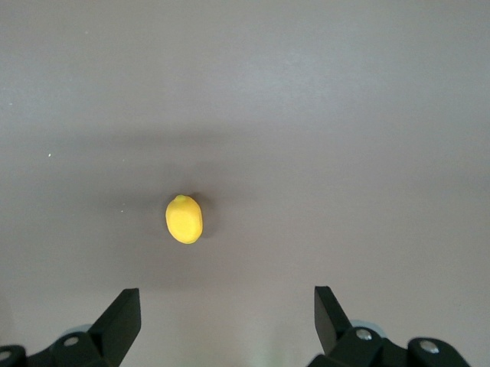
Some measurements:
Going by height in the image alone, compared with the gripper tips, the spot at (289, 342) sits lower.
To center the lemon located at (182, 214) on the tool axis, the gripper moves 97 mm to the left and 32 mm down.
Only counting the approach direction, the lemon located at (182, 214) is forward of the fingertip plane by 347 mm.
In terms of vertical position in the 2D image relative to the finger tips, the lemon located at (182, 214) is further up.
